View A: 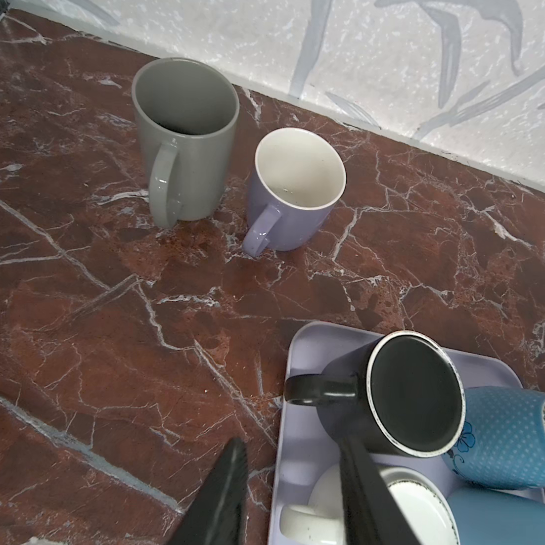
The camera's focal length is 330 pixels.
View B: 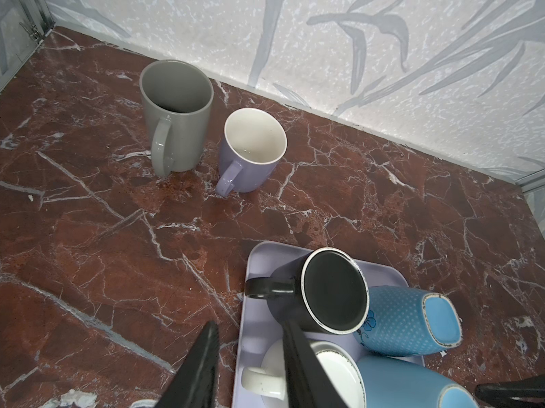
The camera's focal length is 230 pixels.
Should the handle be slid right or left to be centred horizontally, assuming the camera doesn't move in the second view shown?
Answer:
right
